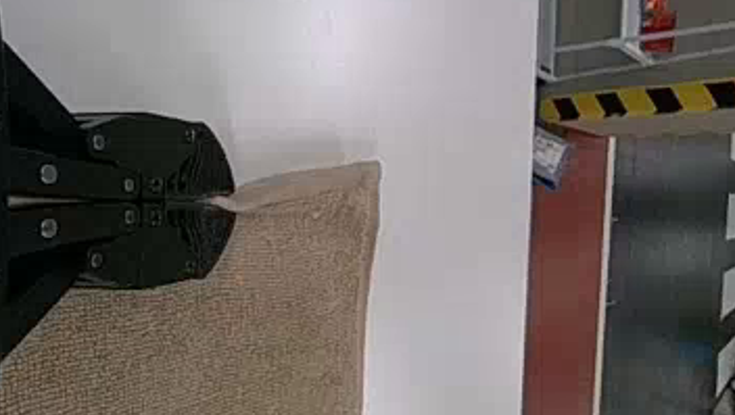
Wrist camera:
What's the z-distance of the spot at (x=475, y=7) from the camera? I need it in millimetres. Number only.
328
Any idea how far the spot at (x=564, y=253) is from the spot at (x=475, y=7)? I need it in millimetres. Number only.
2193
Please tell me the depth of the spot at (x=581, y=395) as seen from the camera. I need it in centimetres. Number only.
251.9
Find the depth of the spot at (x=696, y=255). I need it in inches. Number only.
163.5
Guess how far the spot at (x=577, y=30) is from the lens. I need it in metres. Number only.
1.827
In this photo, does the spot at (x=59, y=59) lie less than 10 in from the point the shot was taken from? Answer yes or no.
yes
